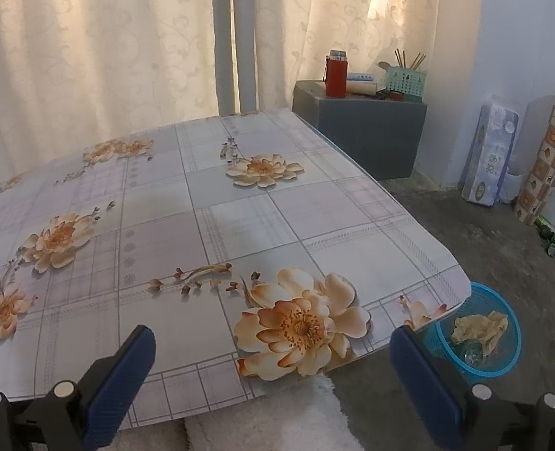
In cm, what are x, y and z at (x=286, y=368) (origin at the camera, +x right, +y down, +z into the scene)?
(0.8, 11.2, 21.0)

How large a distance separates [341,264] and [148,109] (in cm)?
108.9

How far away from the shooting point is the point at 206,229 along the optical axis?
335 millimetres

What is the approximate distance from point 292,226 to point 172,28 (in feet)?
3.419

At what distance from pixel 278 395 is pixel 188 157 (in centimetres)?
41.2

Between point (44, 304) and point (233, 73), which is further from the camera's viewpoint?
point (233, 73)

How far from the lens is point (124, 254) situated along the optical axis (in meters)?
0.303

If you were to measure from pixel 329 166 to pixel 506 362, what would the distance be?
0.581m

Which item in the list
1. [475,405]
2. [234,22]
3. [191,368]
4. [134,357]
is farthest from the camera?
[234,22]

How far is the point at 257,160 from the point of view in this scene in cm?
46.9

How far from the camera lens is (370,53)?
4.020 feet

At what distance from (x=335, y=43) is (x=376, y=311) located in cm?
132.7

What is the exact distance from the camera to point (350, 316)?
247mm

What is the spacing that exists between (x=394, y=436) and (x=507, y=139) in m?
1.336

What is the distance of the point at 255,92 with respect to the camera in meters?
1.117

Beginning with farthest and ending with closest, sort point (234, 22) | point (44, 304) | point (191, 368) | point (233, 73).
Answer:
1. point (233, 73)
2. point (234, 22)
3. point (44, 304)
4. point (191, 368)

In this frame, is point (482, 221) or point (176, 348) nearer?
point (176, 348)

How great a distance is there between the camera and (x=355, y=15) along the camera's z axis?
1.078 m

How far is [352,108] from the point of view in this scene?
42.25 inches

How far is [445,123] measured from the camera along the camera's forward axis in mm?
1194

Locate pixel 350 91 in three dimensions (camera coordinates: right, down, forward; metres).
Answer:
(0.303, -0.565, 1.105)

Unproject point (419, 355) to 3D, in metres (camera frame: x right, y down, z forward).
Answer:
(0.047, 0.041, 0.080)
